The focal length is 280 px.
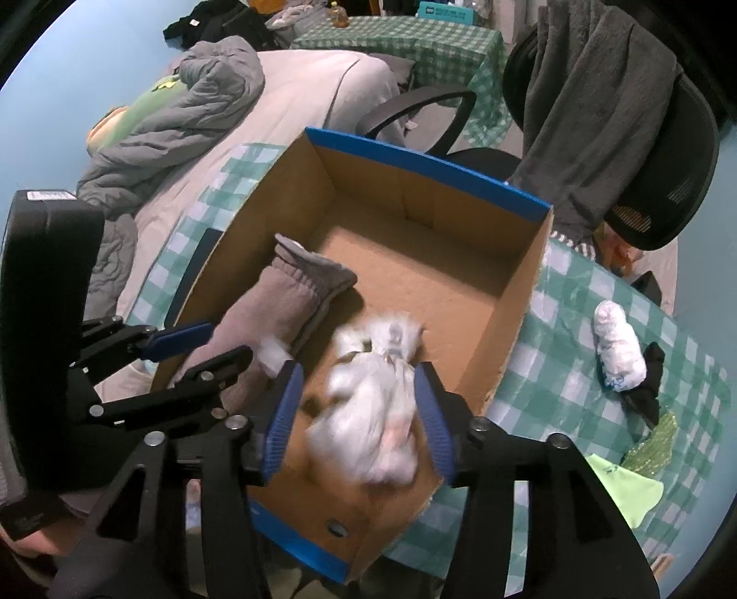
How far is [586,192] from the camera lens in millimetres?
383

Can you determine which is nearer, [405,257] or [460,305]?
[460,305]

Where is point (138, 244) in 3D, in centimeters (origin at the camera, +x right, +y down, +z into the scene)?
(-79.4, -19.8, 79.9)

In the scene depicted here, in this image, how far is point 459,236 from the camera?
0.892 ft

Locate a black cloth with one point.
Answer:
(649, 382)

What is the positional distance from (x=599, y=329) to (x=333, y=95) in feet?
3.14

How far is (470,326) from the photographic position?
0.841ft

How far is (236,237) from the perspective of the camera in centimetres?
23.0

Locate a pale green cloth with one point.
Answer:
(621, 489)

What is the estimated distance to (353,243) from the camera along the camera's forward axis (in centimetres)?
30.8

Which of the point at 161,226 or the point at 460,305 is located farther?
the point at 161,226

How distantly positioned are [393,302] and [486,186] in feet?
0.47

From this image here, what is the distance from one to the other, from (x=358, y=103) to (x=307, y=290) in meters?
0.90

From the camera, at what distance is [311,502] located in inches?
8.25

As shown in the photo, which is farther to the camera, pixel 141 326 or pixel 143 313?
pixel 143 313

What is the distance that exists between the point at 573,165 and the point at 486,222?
0.39 metres

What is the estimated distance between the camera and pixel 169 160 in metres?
0.76

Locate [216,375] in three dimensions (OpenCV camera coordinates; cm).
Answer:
(-7.5, 4.1, 13.6)

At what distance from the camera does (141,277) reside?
74.3cm

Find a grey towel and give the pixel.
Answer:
(599, 114)
